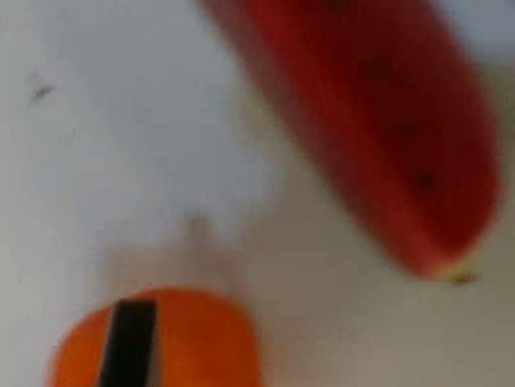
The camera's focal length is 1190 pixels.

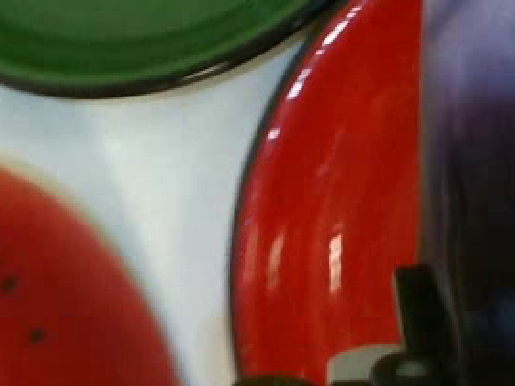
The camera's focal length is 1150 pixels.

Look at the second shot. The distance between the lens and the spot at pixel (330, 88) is 0.349 m.
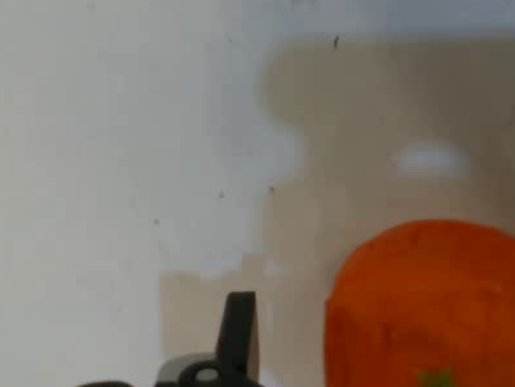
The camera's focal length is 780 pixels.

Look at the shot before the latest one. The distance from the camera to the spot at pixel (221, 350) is 0.379 m.
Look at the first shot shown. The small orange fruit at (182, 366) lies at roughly 0.335 m from the camera.
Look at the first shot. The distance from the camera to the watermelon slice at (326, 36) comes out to 0.298 m.
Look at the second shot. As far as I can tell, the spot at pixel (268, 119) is 0.345 m from the camera.
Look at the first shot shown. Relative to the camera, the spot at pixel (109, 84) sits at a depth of 0.386 m.
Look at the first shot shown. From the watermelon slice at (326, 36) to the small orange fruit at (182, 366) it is 0.102 m.
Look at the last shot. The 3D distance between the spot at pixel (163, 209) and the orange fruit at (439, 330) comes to 0.107 m.
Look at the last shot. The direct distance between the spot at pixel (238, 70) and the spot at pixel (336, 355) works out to 0.095 m.
